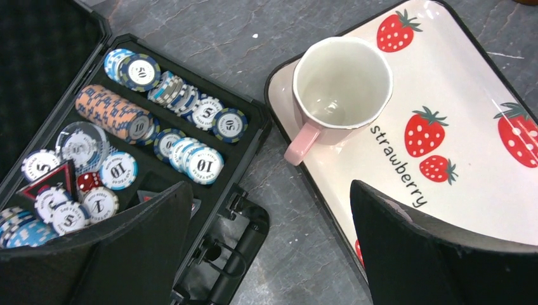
The side of the gripper that the strawberry tray at (445, 152) is on is the right.
Looking down the gripper's axis, the fingertips are behind the pink mug at (342, 72) by 15.0 centimetres.
The left/right displacement of the pink mug at (342, 72) relative to the tool tip is 7.1 centimetres to the right.
Depth-wise, along the approach, the strawberry tray at (445, 152) lies in front of the fingers by 12.6 centimetres.
